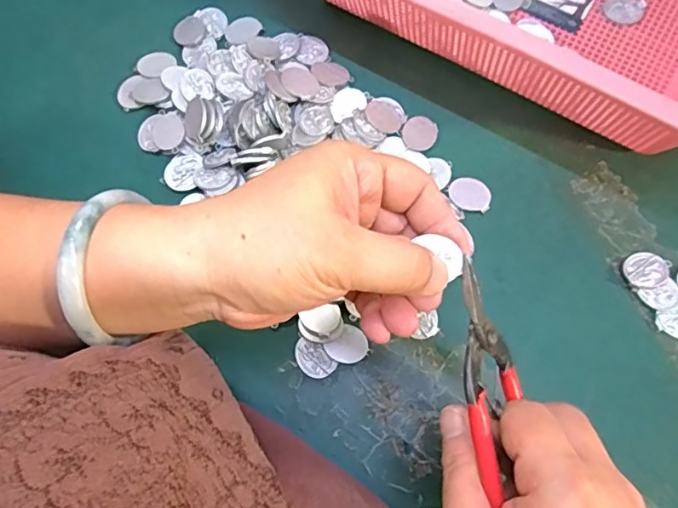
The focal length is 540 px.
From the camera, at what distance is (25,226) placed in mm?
217

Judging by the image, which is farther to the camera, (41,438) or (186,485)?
(186,485)

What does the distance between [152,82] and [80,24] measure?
0.081 meters

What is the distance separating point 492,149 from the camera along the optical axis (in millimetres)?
336

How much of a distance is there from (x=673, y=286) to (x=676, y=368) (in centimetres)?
4.5

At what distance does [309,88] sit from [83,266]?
0.616 feet

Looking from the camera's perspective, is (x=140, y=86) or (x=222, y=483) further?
(x=140, y=86)

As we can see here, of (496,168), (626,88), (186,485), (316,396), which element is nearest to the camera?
(186,485)

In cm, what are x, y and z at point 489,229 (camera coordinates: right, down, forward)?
(9.0, -1.5, 32.0)

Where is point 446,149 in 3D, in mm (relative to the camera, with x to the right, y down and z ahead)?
(68, -66, 335)

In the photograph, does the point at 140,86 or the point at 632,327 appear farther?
the point at 140,86

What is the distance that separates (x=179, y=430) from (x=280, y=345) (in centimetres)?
11.8

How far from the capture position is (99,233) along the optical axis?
207 mm

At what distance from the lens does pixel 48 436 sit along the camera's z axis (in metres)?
0.155

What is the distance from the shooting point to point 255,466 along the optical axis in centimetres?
20.8

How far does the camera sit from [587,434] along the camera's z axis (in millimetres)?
217

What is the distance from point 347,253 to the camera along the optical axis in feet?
0.625

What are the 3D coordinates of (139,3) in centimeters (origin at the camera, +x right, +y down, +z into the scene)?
(-14.1, -17.7, 37.6)

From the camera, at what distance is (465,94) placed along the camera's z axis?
1.142 feet

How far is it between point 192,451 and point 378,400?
130mm

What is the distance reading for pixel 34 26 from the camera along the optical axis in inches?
14.79

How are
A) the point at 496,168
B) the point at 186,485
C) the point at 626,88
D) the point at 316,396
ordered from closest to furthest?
the point at 186,485 → the point at 626,88 → the point at 316,396 → the point at 496,168

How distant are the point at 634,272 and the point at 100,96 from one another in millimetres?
348
